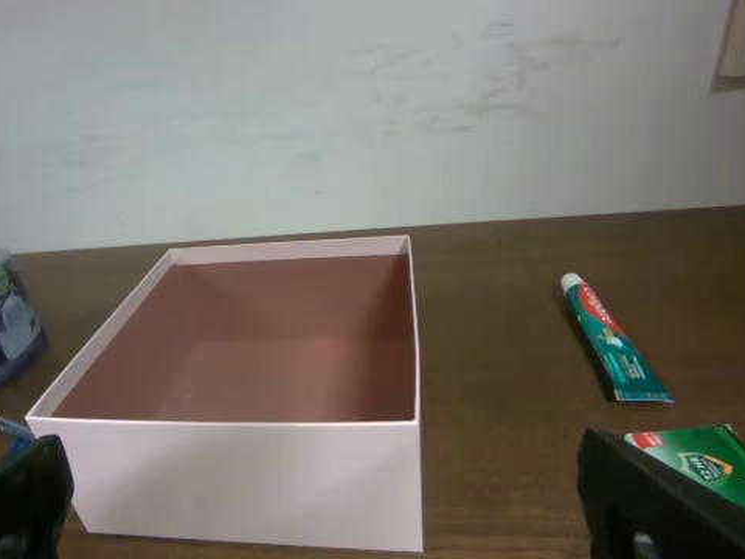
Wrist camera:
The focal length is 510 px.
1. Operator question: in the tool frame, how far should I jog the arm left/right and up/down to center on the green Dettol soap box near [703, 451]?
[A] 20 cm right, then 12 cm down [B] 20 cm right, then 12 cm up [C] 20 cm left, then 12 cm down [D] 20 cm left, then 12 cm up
A
